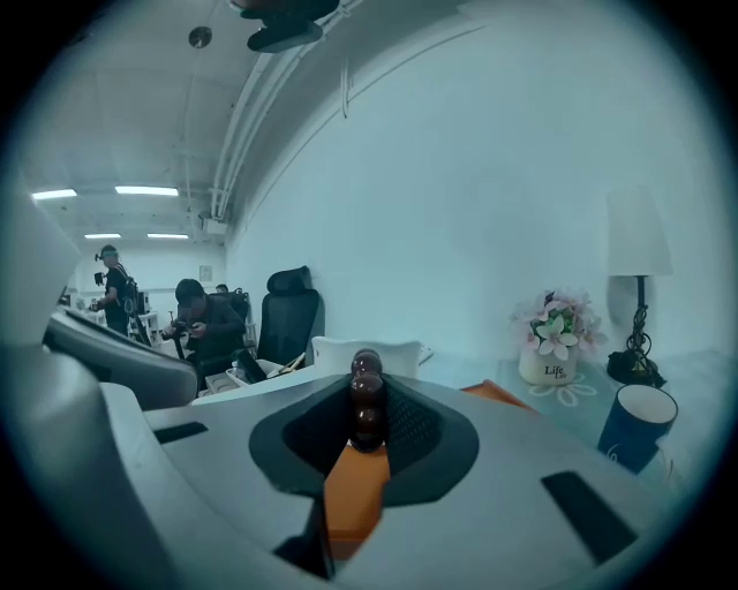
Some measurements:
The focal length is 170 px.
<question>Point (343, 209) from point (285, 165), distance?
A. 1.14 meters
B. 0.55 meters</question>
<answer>A</answer>
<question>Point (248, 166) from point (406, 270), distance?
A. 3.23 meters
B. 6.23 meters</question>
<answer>A</answer>
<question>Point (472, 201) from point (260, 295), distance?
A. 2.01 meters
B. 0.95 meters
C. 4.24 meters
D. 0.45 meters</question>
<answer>A</answer>
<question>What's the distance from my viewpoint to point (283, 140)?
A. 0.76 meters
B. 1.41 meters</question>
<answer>B</answer>
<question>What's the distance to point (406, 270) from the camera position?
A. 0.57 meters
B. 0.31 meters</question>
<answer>A</answer>
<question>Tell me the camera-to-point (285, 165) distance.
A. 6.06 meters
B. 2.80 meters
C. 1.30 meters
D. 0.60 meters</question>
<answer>C</answer>
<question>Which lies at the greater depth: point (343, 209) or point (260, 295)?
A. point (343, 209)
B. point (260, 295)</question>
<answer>B</answer>
